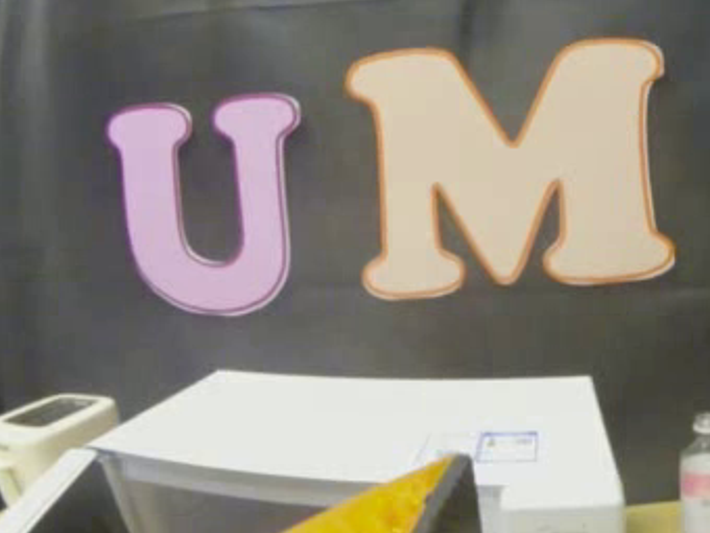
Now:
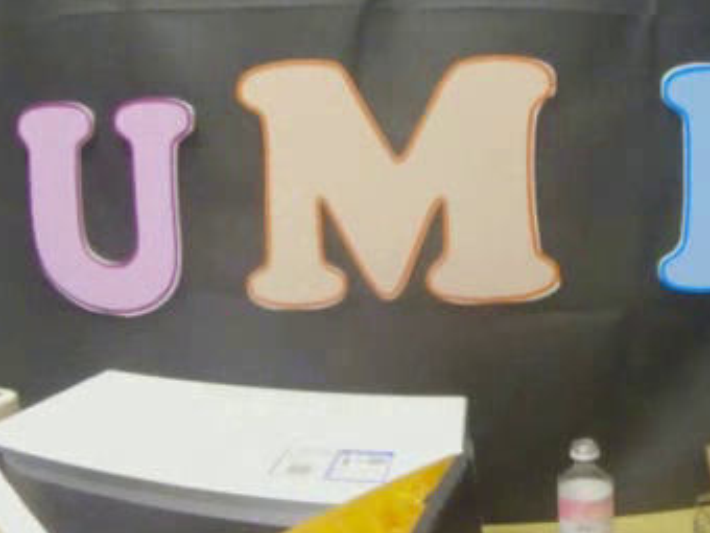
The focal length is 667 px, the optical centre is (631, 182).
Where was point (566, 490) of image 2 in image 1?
[690, 465]
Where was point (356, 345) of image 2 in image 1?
[476, 331]
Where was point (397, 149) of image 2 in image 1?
[511, 134]
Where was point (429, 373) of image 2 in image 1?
[551, 354]
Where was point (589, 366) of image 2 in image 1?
[708, 341]
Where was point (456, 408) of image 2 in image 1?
[582, 387]
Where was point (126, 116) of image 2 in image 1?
[226, 113]
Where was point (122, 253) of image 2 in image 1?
[225, 252]
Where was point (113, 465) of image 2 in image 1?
[237, 463]
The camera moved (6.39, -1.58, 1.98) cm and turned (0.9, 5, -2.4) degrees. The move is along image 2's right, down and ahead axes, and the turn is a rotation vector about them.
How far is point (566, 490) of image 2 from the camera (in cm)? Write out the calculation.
Same point in image 1: (690, 465)
Lens distortion: too large to triangulate
Depth ≈ 63.9 cm
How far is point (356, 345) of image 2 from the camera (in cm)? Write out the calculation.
Same point in image 1: (476, 331)
Lens distortion: too large to triangulate
Depth ≈ 69.8 cm
